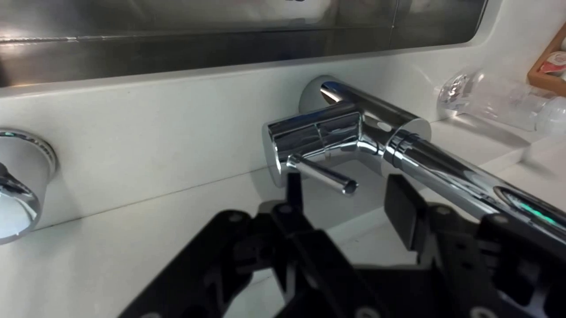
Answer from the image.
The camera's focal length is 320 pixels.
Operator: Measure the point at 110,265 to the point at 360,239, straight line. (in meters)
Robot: 0.189 m
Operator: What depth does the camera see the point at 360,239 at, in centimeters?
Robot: 27.7 cm
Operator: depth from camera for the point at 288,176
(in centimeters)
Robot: 15.9 cm
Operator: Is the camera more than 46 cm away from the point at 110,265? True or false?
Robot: false
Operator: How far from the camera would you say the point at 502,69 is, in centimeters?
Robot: 48.7 cm
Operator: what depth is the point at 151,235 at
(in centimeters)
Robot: 23.5 cm
